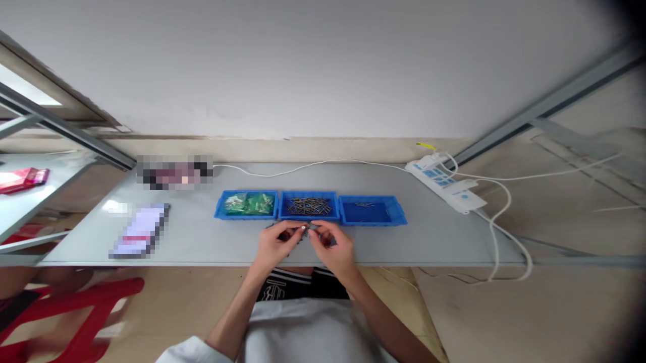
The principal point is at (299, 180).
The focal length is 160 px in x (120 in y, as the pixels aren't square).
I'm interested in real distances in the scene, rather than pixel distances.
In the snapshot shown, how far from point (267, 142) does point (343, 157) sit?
0.242m

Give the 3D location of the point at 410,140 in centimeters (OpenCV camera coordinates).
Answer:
(33.4, -16.0, 47.4)

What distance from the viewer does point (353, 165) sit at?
0.542 metres

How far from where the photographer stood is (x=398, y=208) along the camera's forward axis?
1.285ft

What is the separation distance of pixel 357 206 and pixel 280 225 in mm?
238

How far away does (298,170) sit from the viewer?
0.532 metres

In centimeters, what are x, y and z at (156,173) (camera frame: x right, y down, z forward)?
(-38.4, -2.8, 42.5)

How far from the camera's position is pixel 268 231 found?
12.41 inches

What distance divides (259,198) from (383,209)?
341 mm

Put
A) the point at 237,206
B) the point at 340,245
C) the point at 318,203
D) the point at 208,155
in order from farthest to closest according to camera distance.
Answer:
1. the point at 208,155
2. the point at 318,203
3. the point at 237,206
4. the point at 340,245

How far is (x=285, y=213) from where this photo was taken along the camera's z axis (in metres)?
0.419

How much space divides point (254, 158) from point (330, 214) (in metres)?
0.340

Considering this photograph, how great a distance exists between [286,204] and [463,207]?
49.2cm

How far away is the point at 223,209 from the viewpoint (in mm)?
405

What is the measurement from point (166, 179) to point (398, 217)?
624 millimetres

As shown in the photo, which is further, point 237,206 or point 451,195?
point 451,195

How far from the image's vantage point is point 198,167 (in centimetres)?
48.9

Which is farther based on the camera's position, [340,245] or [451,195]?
[451,195]

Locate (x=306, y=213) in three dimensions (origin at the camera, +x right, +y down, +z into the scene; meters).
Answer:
(0.020, 0.113, 0.419)

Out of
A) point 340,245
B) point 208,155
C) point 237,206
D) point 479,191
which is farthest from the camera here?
point 479,191

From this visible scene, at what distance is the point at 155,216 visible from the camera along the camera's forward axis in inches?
16.43

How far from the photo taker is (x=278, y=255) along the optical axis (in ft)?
1.008
